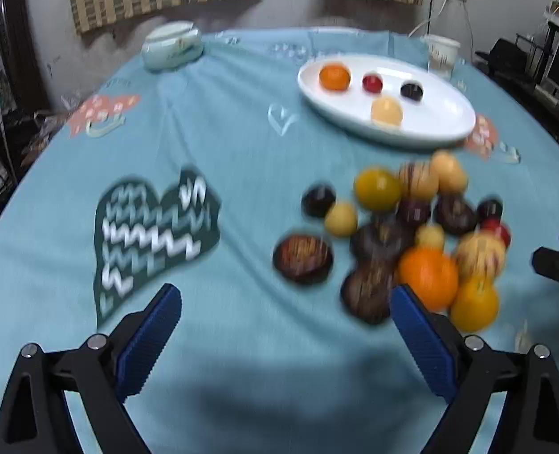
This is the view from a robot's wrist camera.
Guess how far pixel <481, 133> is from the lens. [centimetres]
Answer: 30.5
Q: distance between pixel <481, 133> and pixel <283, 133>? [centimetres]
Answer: 29.5
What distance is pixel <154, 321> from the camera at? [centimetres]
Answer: 8.8
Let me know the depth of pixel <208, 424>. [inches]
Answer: 5.0
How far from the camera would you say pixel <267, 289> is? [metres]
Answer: 0.185
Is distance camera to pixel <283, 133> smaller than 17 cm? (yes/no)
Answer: No
